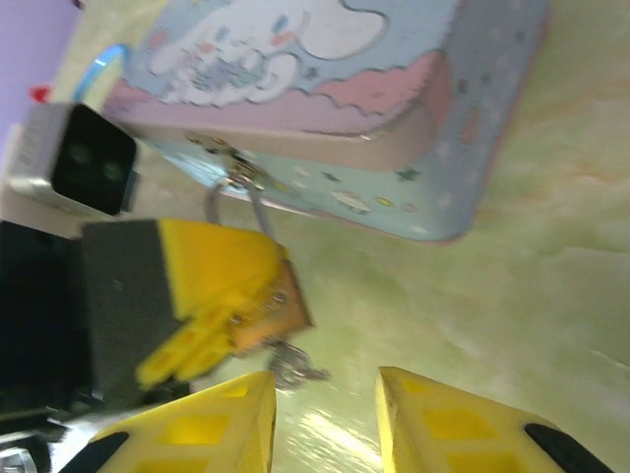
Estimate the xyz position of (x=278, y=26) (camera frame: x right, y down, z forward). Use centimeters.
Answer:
(-1.4, -7.5, 13.5)

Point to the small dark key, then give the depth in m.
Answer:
(292,367), 0.130 m

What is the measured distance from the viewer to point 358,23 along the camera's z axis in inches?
4.43

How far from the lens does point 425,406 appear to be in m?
0.071

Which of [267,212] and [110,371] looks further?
[267,212]

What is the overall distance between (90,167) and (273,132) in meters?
0.099

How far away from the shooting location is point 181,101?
0.153m

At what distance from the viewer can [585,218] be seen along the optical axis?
5.71 inches

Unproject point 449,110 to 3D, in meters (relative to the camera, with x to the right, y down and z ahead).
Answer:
(0.037, -0.035, 0.107)

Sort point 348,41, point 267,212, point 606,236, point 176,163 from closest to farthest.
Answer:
point 348,41 → point 606,236 → point 176,163 → point 267,212

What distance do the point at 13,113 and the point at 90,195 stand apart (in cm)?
59.7

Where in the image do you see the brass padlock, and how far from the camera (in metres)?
[268, 311], 0.130 metres

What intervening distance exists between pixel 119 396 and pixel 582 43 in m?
0.224

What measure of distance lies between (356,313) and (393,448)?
11.9cm

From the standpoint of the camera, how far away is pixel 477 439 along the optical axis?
6.1 centimetres

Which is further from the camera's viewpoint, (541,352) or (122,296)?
(541,352)

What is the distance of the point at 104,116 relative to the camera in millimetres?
187

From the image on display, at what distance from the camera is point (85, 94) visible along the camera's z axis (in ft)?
1.564

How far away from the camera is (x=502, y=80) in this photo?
0.135m
